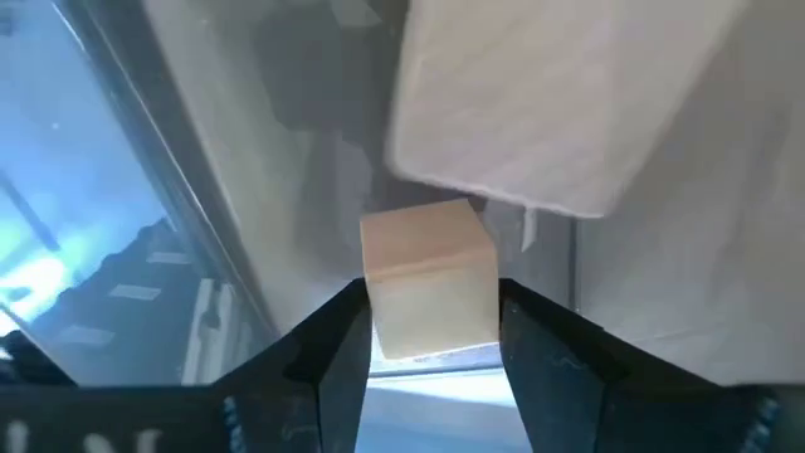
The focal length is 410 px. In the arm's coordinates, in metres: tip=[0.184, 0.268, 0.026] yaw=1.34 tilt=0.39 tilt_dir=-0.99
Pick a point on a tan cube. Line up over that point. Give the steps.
Tan cube: pixel (425, 279)
Going straight down, the gripper lands at: (439, 292)
Gap right in the picture ≈ -0.001 m
Gap up in the picture ≈ 0.015 m
Picture right, in the arm's axes = (cos(yaw), sin(yaw)) = (cos(1.34), sin(1.34)) = (0.229, 0.973)
Picture up, in the arm's axes = (-sin(yaw), cos(yaw)) = (-0.973, 0.229)
Move = gap right × picture right + gap up × picture up = -0.001 × (0.229, 0.973) + 0.015 × (-0.973, 0.229) = (-0.015, 0.002) m
Target = tip + move = (0.184, 0.268) + (-0.015, 0.002) = (0.169, 0.270) m
Length of the move = √((-0.015)² + 0.002²) = 0.015 m
Already lined up (within 0.02 m)? 0.015 < 0.02, so yes
